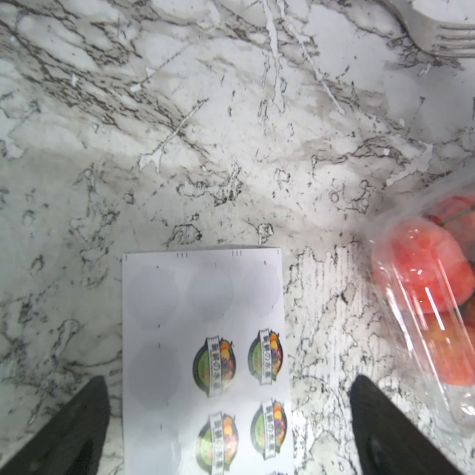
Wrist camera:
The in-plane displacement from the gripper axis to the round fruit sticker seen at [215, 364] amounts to 0.4 cm to the left and 2.1 cm down.
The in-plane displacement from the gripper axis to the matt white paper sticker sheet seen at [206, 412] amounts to 0.7 cm to the left and 3.6 cm down.
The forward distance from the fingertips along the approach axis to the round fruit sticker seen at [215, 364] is 2.7 cm.
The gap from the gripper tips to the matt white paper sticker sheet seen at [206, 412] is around 4.0 cm.
